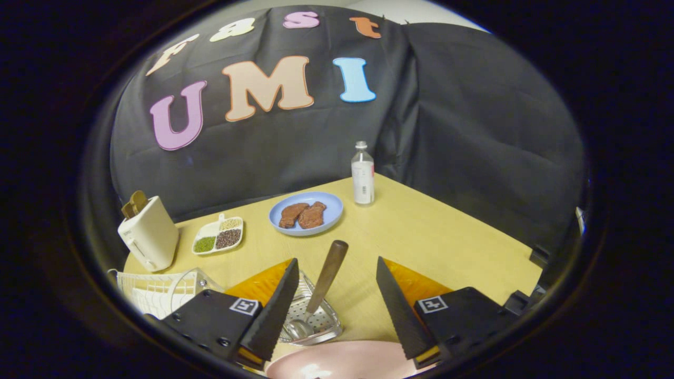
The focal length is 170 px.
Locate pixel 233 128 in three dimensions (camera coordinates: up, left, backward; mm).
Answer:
(308, 426, -532)

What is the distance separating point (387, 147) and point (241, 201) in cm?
80.2

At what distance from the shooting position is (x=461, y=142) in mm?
760

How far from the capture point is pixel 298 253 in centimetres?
33.0

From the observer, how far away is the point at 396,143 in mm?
907

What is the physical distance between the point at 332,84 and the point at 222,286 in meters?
0.909

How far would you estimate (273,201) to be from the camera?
22.73 inches

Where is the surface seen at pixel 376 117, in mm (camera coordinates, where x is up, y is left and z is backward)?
(462, -177, -782)

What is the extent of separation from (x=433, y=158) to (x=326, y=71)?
83.6cm

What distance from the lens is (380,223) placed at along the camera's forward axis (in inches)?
16.37

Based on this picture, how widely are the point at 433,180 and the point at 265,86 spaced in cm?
110.1

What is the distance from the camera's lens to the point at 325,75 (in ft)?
1.962

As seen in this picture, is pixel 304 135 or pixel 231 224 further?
pixel 304 135

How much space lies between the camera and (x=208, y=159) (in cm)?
52.8

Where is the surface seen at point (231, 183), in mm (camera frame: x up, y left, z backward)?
(64, 463, -623)

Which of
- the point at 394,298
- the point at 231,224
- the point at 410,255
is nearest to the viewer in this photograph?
the point at 394,298

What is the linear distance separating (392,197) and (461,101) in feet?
2.685

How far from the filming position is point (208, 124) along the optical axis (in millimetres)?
465

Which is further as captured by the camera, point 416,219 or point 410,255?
point 416,219

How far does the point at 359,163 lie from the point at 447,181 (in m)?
0.748

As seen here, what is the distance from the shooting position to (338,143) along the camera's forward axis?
0.766 metres

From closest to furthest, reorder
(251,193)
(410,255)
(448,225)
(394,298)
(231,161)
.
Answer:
1. (394,298)
2. (410,255)
3. (448,225)
4. (231,161)
5. (251,193)

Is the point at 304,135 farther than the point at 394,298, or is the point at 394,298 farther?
the point at 304,135
